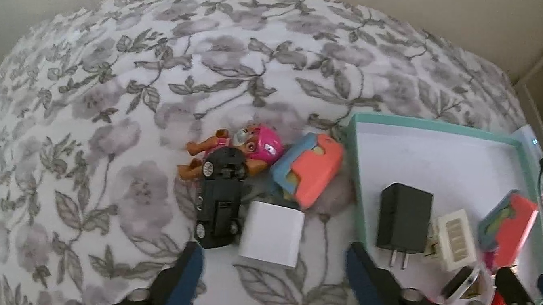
In the frame, which way do you look from the white charger cube at 272,240 to find the teal tray at 359,187: down or up?
A. up
B. down
A
Is the white charger cube at 272,240 narrower than a width of 5.4 cm?
A. Yes
B. No
A
In this wrist photo, which way must the teal tray at 359,187 be shifted sideways to sit at the horizontal centre?
A. left
B. right
A
Left or right: which way does the white charger cube at 272,240 travel to reach the teal tray at 359,187 in this shot?
A. right
B. left
A
camera frame: the location of the black toy car at 219,203 relative to the white charger cube at 272,240, as left/right, up/down, forward/back distances?
A. 3.7 cm to the left; 2.5 cm up; 0.2 cm forward
B. 3.7 cm to the left; 2.5 cm down; 0.2 cm forward
C. 3.7 cm to the right; 2.5 cm down; 0.2 cm forward
D. 3.7 cm to the right; 2.5 cm up; 0.2 cm forward
A
